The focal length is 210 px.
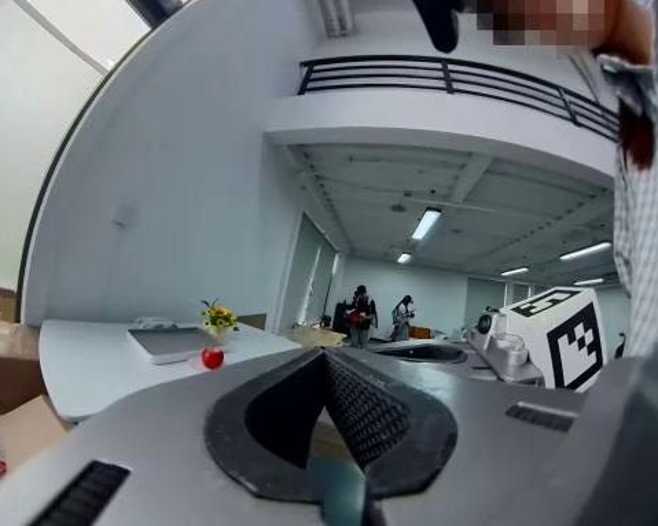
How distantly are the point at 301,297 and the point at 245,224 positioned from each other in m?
2.468

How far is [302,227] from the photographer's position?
133.81 inches

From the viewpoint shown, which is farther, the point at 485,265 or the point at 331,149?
the point at 485,265

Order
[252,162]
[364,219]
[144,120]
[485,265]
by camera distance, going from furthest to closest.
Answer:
[485,265] > [364,219] > [252,162] > [144,120]

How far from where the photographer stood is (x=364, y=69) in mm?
1711

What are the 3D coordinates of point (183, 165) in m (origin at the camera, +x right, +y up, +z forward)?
(-0.851, 0.564, 0.973)

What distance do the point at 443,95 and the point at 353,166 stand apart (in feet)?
4.257

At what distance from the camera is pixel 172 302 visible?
1.069 m

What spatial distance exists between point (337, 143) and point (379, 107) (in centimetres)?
71.6

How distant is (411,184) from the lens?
2485 millimetres

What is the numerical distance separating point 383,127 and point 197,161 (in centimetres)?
134.4

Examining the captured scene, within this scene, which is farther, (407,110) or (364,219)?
(364,219)

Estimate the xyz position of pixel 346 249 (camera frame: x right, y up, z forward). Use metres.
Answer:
(0.491, 0.374, 5.633)

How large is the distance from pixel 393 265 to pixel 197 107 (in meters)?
5.479

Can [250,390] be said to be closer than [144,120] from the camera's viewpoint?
Yes

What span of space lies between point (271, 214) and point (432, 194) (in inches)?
83.50

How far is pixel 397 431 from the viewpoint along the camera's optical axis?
5.8 centimetres

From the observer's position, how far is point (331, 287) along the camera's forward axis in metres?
5.716

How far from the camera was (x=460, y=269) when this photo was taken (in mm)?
5219

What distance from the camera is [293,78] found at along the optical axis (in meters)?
1.840

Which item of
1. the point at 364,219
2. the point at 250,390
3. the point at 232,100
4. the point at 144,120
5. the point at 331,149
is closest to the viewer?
the point at 250,390

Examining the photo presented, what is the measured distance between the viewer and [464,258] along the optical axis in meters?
4.855

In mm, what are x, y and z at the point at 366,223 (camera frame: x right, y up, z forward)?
(752, 800, 4093)
